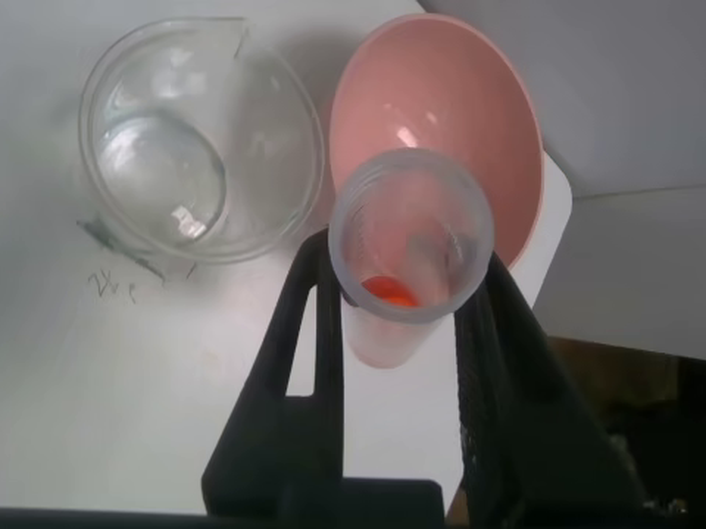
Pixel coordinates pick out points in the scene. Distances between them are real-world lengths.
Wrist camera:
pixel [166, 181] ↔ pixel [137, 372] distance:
10 cm
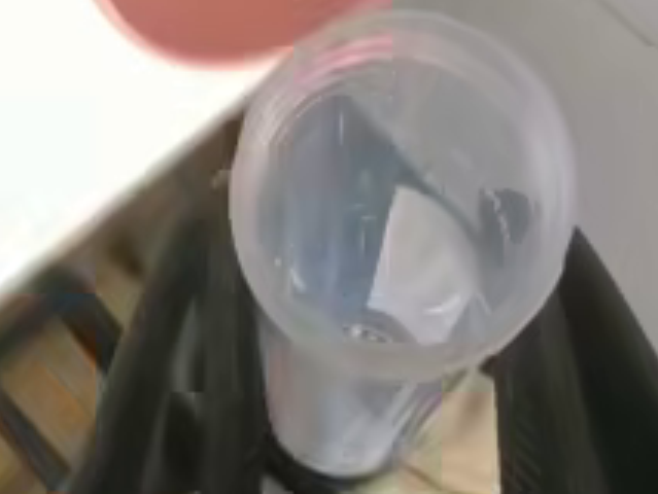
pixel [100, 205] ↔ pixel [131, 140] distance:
3 cm
